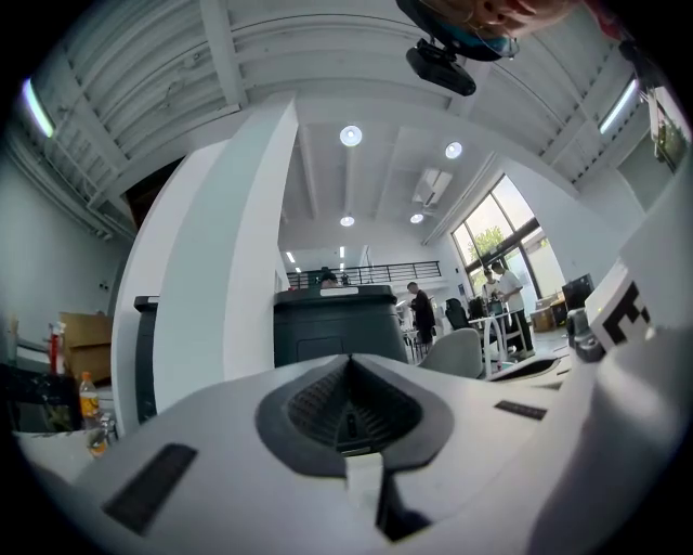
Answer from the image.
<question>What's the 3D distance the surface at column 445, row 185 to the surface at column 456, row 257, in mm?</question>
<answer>2604 mm</answer>
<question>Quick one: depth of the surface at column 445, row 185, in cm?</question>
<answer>423.9 cm</answer>
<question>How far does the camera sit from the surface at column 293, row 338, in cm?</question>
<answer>51.2 cm</answer>
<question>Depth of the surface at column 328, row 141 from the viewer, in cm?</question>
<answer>344.9 cm</answer>
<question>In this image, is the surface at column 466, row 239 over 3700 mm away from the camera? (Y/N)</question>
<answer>Y</answer>
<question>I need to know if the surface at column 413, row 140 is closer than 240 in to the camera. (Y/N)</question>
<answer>Y</answer>
